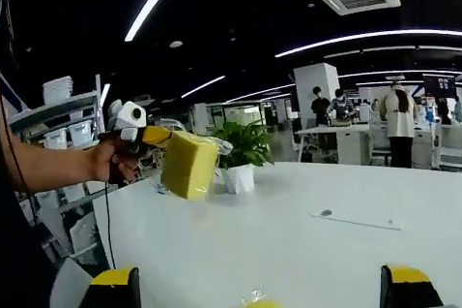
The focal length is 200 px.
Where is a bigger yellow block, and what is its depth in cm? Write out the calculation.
Pixel: (191, 157)
Edges: (180, 196), (197, 137)
Size in pixels = √((197 − 180)² + (196 − 137)²) = 61 px
True size ≈ 8.0 cm
Depth = focal length × true size ÷ size in pixels = 200 × 8.0 ÷ 61 = 26.2 cm
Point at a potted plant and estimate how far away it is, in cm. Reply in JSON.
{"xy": [249, 154], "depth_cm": 85.7}
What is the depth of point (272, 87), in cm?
591.2
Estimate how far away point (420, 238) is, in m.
0.382
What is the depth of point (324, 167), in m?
1.125
